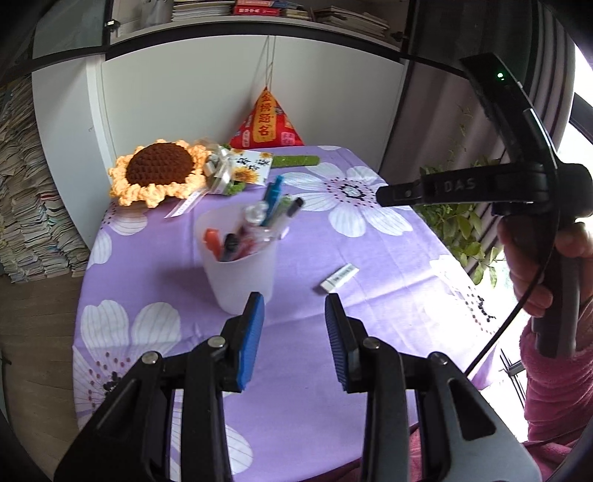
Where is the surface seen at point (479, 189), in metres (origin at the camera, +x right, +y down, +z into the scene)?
(0.091, -0.026, 0.085)

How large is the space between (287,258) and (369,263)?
11.5 centimetres

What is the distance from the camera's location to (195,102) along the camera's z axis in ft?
1.732

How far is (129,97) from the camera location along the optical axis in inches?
16.40

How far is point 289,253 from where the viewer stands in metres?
0.303

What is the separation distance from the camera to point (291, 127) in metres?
0.570

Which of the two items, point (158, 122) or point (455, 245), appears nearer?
point (158, 122)

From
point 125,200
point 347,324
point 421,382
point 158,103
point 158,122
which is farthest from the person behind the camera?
point 158,122

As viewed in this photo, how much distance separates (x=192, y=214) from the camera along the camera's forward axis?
33.4cm

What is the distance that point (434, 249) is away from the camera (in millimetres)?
344

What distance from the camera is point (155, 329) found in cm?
20.0

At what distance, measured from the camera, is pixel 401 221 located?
0.386 m

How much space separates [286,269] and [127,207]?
316 mm

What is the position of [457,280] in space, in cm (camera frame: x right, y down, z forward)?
(25.8, 6.2, 29.8)

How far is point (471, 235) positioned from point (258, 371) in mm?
761

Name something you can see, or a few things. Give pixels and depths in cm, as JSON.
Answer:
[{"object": "pens", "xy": [272, 195], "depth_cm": 17.4}, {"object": "translucent pen cup", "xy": [243, 267], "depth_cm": 17.7}]

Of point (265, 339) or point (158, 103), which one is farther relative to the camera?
point (158, 103)

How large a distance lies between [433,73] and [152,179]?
3.258 feet
